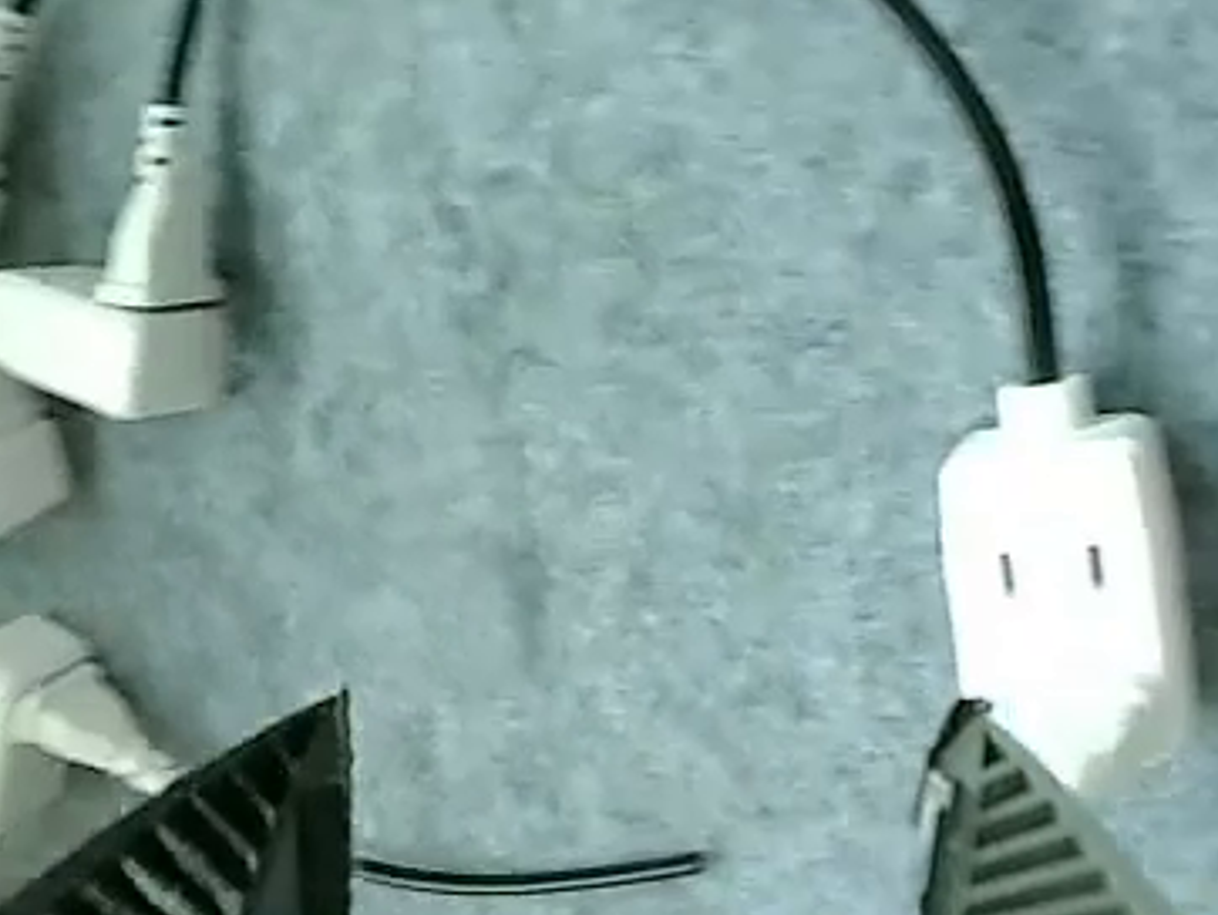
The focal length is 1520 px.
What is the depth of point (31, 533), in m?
0.369
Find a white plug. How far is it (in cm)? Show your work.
Location: (1064, 563)
Edges: (1039, 383), (1093, 790)
Size in pixels = sqrt((1093 - 1039)^2 + (790 - 383)^2) = 411 px
Real size: about 6.0 cm
Distance = focal length * real size / size in pixels = 1520 * 6.0 / 411 = 22.2 cm
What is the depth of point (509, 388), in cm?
28.5
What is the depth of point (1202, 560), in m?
0.229
